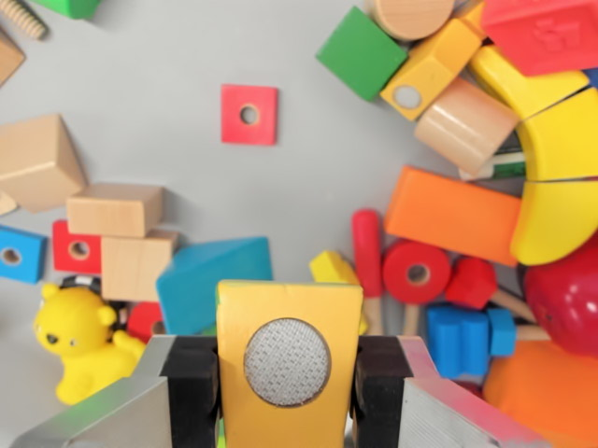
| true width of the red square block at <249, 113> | 3 cm |
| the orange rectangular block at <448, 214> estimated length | 8 cm |
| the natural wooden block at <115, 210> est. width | 6 cm |
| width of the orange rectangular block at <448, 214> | 5 cm |
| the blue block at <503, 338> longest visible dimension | 3 cm |
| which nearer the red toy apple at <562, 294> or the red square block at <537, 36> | the red square block |
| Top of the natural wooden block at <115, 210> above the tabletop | 4 cm |
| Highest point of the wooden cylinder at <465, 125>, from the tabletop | 5 cm |
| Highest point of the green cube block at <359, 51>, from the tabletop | 4 cm |
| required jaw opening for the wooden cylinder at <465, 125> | 4 cm |
